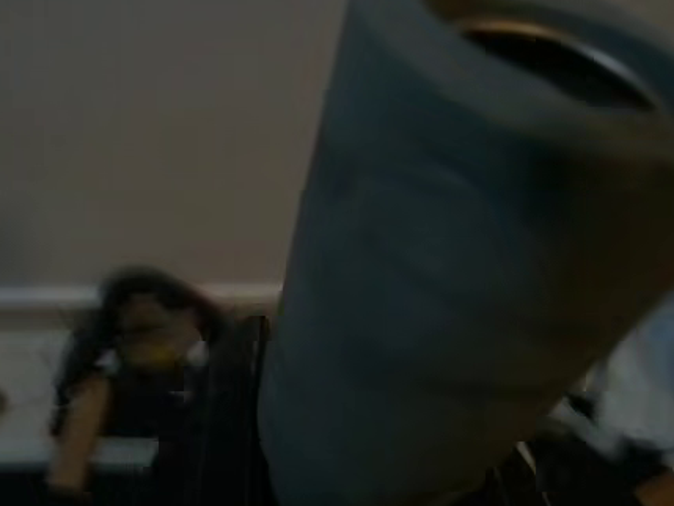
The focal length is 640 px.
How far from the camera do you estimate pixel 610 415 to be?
670mm

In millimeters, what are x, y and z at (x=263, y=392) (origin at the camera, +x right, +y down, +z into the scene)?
(-8, 14, 65)

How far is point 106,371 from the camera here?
66.4cm

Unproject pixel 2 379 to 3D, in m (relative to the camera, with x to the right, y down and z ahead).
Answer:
(-0.363, 0.137, 0.664)

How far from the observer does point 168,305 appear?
2.053 feet

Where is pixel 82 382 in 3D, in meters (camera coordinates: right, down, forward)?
(-0.268, 0.137, 0.654)

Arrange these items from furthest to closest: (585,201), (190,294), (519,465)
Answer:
1. (190,294)
2. (519,465)
3. (585,201)

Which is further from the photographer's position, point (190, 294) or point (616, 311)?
point (190, 294)

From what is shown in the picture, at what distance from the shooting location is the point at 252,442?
2.59 inches

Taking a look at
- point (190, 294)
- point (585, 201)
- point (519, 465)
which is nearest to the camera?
point (585, 201)

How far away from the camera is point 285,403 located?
0.199ft

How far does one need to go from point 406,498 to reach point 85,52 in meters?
0.39

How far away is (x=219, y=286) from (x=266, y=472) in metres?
0.59

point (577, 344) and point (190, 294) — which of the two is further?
point (190, 294)

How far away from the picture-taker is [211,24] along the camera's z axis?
0.37 m

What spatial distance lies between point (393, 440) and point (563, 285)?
0.02 metres

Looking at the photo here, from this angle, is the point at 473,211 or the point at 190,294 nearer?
the point at 473,211

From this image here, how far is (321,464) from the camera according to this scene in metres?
0.06

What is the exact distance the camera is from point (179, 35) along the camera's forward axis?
37.7 cm

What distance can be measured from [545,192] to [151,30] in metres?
0.37

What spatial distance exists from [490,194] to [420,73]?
0.01m

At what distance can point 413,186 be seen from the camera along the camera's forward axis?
0.05m
